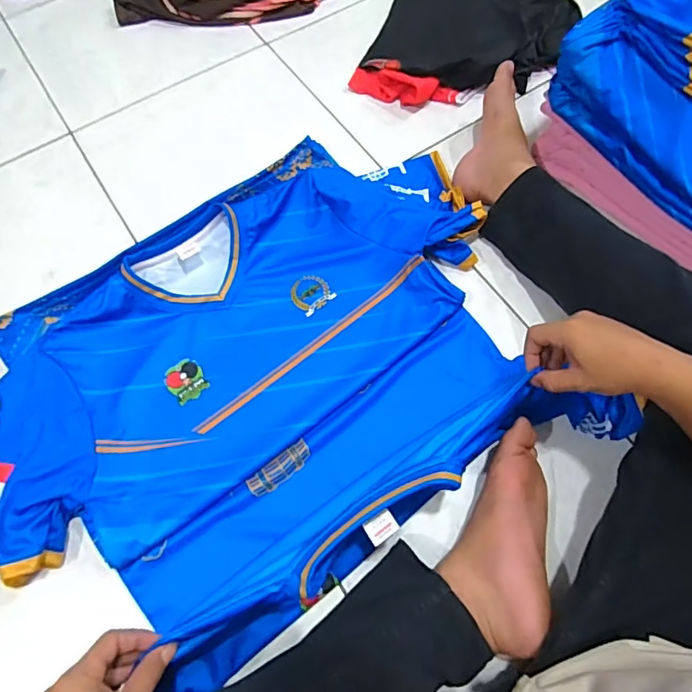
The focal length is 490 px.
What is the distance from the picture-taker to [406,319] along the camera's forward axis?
0.676 metres

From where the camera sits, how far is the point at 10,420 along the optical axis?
66.6 centimetres

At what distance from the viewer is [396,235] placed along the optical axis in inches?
27.01

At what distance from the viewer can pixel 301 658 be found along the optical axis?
1.661 ft

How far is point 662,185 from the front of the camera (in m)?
0.617

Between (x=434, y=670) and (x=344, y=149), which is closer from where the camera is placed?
(x=434, y=670)

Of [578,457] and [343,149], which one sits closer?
[578,457]

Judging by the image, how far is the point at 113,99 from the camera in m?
0.872

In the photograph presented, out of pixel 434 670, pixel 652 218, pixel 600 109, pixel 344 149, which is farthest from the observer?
pixel 344 149

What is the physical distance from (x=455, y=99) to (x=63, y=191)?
26.84 inches

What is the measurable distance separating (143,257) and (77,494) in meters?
0.317

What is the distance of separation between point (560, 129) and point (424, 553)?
0.641 metres

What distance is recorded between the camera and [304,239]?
71.5 centimetres

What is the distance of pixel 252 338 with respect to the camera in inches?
27.52

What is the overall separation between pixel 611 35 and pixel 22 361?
2.893 feet

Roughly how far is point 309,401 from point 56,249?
0.475 m

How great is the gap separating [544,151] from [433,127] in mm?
194

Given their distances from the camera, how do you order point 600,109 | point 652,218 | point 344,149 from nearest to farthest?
point 600,109
point 652,218
point 344,149

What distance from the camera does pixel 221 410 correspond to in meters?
0.668

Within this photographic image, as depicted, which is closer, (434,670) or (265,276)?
(434,670)

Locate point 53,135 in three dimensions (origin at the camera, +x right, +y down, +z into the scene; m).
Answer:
(-0.504, -0.367, 0.856)

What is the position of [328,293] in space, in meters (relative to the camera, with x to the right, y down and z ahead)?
(-0.024, -0.078, 0.710)

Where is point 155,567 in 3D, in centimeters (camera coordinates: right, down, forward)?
(-22.1, 25.8, 60.9)
